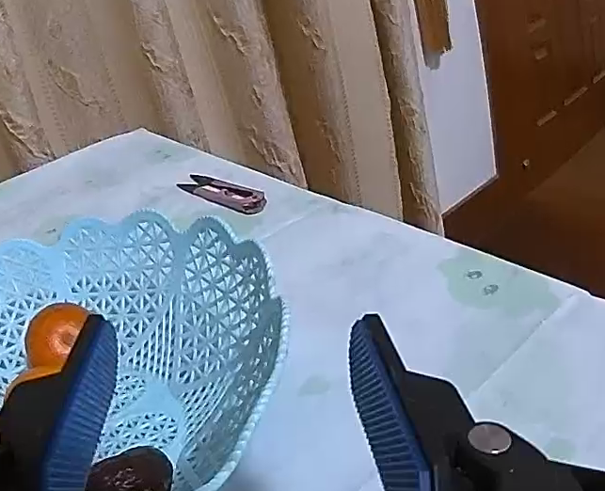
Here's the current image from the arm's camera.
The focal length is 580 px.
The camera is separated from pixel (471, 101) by 1.400 m.
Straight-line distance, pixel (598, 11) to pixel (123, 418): 2.088 m.
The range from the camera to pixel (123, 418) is 0.232 m.
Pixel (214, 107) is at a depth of 0.870 m.
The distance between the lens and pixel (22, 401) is 0.087 m.
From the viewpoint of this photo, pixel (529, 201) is 1.713 m away.
